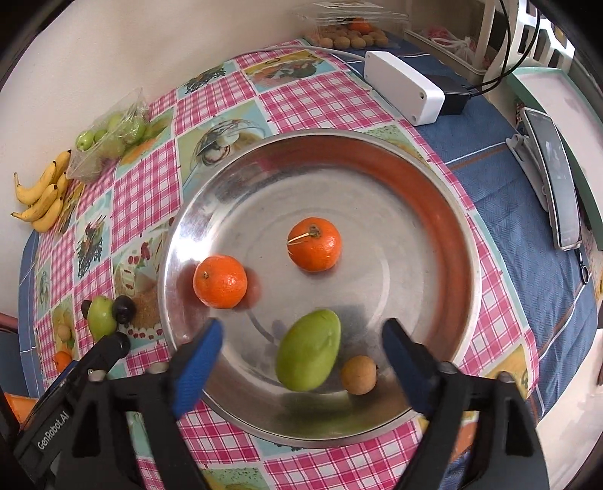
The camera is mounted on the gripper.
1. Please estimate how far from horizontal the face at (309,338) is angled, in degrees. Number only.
10
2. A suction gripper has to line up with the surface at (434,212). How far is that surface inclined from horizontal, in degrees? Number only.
61
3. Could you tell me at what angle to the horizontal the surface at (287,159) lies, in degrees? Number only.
58
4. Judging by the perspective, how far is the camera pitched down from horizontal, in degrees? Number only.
69
